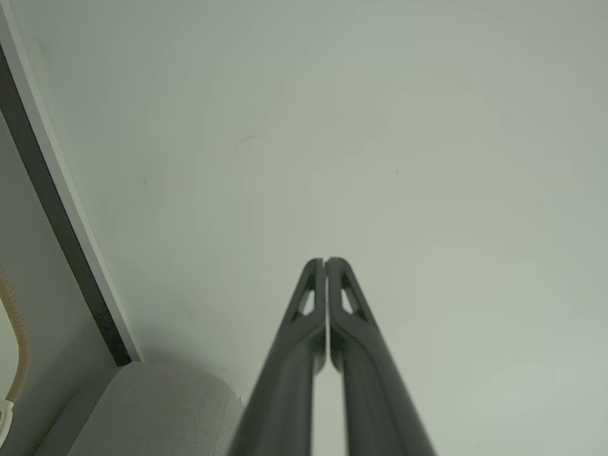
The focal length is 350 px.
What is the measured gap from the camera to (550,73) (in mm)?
477

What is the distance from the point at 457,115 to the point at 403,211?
0.564ft

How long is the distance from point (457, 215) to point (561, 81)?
0.797 ft

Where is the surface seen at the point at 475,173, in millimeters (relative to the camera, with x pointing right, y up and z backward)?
(278, 89, -556)

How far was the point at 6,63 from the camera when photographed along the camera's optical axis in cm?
50.6

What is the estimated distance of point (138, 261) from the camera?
68.2 centimetres

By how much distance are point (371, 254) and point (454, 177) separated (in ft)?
0.645

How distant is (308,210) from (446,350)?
46.0 cm

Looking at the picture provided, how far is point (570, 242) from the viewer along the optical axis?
60.1 cm

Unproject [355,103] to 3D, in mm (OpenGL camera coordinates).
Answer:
(76, 183, -516)

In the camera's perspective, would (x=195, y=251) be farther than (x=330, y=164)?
Yes

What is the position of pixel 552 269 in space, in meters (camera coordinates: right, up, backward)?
(0.472, -0.078, -0.633)

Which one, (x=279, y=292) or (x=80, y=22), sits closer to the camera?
(x=80, y=22)

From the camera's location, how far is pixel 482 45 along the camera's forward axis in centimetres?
46.8

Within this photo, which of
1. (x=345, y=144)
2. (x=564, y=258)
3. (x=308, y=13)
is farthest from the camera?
(x=564, y=258)

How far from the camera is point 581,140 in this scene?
516 mm

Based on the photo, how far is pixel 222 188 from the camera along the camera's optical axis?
1.953 feet

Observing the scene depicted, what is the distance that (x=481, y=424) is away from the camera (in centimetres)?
88.0

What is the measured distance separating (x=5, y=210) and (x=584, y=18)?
888 millimetres

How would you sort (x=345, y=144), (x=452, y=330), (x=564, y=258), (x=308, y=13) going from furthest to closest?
(x=452, y=330) > (x=564, y=258) > (x=345, y=144) > (x=308, y=13)

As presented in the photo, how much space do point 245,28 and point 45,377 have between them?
68.4 centimetres

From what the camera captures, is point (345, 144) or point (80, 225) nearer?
point (345, 144)

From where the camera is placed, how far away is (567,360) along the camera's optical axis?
73.9 cm
